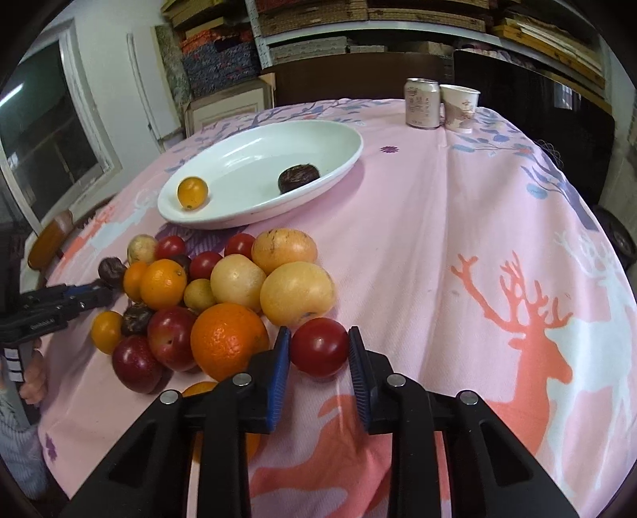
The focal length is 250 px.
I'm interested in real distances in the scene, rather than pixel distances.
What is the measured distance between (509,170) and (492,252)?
163mm

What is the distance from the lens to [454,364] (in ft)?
0.37

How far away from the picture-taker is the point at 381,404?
6.9cm

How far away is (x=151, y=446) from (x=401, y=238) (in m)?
0.19

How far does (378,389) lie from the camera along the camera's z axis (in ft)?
0.24

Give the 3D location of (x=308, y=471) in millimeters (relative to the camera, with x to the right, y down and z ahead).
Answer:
(-5, 97, 90)

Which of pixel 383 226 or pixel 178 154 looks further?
pixel 178 154

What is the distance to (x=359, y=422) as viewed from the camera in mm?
103

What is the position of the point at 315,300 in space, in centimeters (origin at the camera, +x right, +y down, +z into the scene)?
(-0.2, 1.5, 12.8)

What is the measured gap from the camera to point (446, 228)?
0.586ft

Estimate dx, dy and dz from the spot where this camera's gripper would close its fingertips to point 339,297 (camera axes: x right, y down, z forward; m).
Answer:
(0.011, -0.020, 0.029)

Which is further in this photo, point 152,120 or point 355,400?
point 152,120

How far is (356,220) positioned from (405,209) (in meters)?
0.05

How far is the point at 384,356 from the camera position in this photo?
92 millimetres

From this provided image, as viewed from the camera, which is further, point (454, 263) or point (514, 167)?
point (514, 167)

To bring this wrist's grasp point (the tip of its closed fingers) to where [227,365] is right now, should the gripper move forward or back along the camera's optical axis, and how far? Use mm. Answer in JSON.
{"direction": "back", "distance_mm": 23}

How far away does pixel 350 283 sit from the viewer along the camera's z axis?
164 mm

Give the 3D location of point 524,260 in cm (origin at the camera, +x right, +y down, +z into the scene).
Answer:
(15.7, -0.9, 14.0)

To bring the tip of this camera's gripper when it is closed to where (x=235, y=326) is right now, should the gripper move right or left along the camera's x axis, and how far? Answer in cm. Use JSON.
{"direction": "left", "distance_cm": 4.2}

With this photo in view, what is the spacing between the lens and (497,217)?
0.17 meters

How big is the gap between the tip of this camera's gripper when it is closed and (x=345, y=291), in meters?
0.04

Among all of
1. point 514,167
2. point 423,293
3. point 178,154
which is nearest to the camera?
point 423,293

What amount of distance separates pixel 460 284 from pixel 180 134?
5.726ft

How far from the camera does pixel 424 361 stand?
0.387 feet

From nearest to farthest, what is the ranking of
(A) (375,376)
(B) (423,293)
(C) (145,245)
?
1. (A) (375,376)
2. (B) (423,293)
3. (C) (145,245)

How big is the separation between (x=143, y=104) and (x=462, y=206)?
1.63 m

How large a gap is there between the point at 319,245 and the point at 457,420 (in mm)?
159
